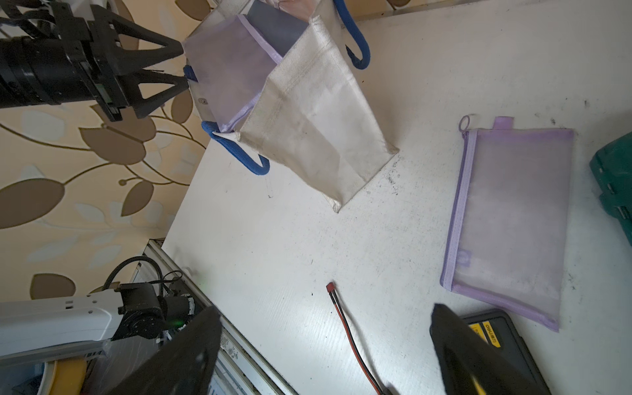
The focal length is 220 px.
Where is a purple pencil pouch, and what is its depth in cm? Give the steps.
Pixel: (503, 264)
Edge pixels: (499, 306), (521, 130)
Size in pixels = sqrt((521 - 499)^2 + (306 - 130)^2) = 177 px
Real size ≈ 22.3 cm
Depth = focal length * real size / size in pixels = 220 * 22.3 / 177 = 27.7 cm
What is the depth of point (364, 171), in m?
0.40
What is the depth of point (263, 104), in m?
0.23
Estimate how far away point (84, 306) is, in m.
0.37
